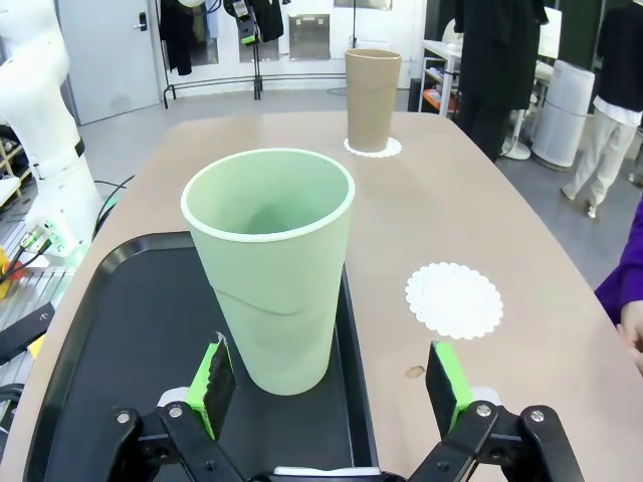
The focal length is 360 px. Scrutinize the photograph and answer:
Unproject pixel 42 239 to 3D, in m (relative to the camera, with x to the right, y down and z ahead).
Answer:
(-0.533, -0.021, 0.538)

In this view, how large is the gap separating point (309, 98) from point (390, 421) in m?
3.516

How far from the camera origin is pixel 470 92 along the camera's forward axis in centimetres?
175.6

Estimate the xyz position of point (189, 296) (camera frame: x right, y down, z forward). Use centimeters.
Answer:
(-13.0, 4.3, 32.6)

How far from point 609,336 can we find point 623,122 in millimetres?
2084

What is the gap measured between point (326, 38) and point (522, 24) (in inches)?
93.89

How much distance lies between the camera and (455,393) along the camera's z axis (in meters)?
0.100

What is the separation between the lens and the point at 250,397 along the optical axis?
0.251m

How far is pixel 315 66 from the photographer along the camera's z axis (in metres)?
3.472

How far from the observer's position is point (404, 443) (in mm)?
226

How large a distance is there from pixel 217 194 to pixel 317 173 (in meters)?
0.059

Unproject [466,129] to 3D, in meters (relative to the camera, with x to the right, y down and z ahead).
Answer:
(0.810, -0.707, 1.941)

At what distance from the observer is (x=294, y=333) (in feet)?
0.647

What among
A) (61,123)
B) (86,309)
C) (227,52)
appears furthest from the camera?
(227,52)

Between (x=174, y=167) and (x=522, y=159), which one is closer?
(x=174, y=167)

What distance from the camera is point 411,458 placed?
21.7 centimetres

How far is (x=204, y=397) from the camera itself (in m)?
0.102

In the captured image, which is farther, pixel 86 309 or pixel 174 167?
pixel 174 167

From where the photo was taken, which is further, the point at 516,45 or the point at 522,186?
the point at 522,186

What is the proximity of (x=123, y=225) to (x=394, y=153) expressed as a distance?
417 mm

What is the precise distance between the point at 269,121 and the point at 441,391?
2.156ft

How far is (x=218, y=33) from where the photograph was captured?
3104 mm

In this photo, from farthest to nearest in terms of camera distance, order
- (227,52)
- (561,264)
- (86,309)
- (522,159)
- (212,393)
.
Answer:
(227,52) > (522,159) > (561,264) > (86,309) > (212,393)
